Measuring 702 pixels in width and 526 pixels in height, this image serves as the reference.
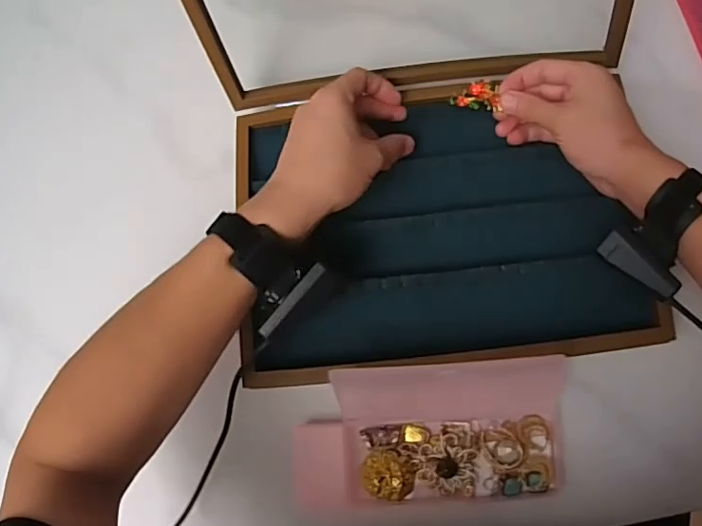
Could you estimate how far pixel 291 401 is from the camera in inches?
18.09

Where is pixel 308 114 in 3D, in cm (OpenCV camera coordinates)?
(-3.2, -11.1, 42.5)

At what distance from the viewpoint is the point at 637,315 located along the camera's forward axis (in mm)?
421

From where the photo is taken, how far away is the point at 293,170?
16.40 inches

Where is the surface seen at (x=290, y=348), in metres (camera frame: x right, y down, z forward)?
(-0.049, 0.068, 0.463)

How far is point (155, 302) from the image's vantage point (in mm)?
361

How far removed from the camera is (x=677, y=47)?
0.493m

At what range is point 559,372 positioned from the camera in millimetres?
437

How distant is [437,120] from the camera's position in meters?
0.495

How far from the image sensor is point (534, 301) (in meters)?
0.441

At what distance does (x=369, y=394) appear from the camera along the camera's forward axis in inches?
18.01

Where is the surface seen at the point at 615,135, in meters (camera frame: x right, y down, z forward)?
(0.194, -0.097, 0.395)
